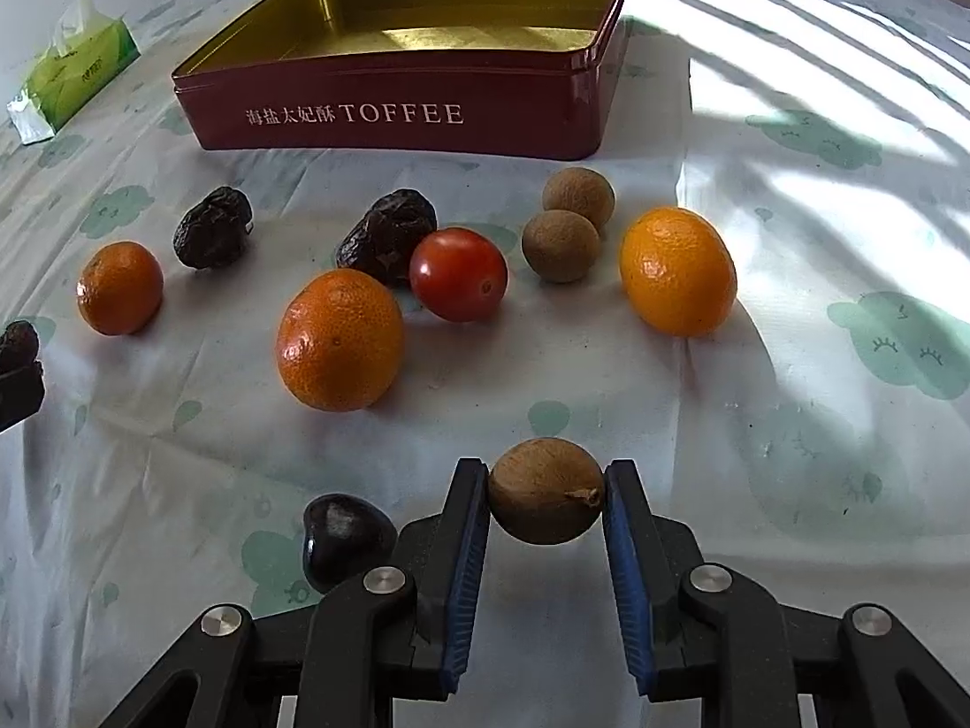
Can you tell how far the small brown round fruit at (x=548, y=485) is from the camera? A rough figure will do. Tell me briefly.
=> Its depth is about 4in.
Wider than 1.9in? I mean the red tomato at (x=455, y=269).
=> no
The red tomato at (x=455, y=269) or the dark glossy fruit at (x=352, y=537), which one's closer? Tell me briefly.
=> Should be the dark glossy fruit.
